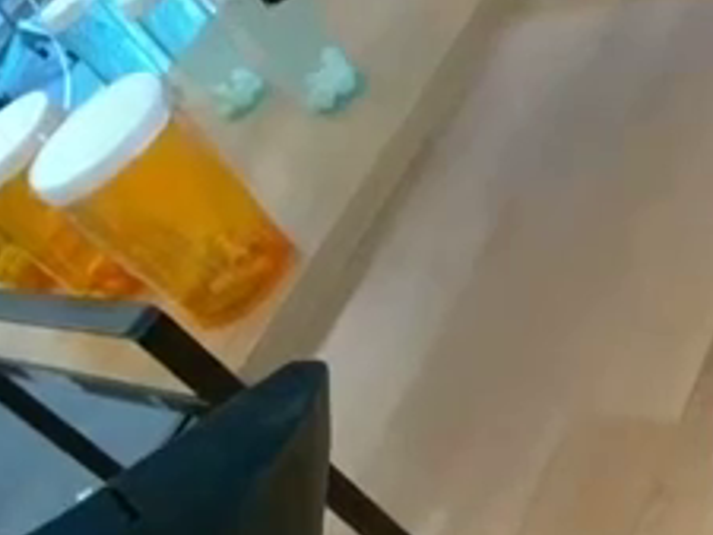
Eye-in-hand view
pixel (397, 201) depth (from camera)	58.9 centimeters
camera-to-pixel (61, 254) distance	34.4 centimeters
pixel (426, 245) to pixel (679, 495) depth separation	18.9 centimeters
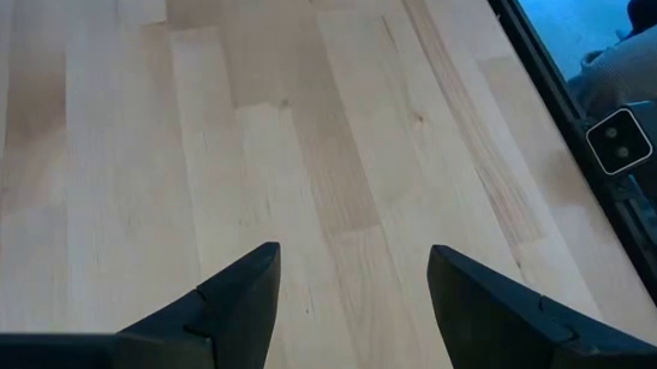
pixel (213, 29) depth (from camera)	37.5 centimeters
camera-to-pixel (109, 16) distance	37.3 centimeters
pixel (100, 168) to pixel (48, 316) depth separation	4.7 centimeters
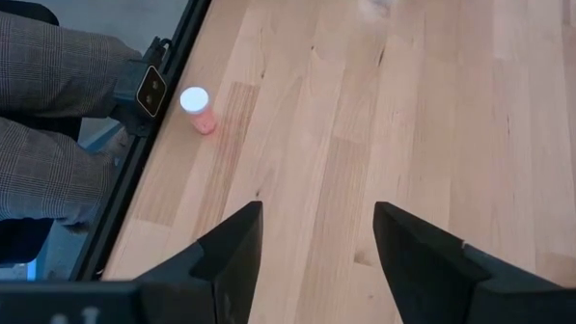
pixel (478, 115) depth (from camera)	37.6 centimeters
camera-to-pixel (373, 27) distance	41.0 centimeters
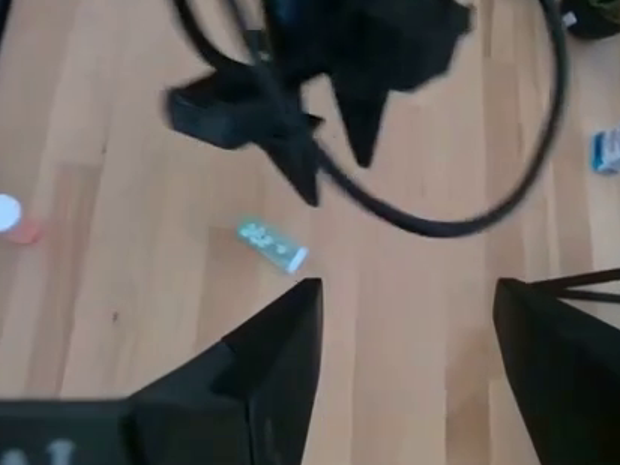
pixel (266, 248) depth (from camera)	44.9 centimeters
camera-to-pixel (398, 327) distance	46.2 centimeters
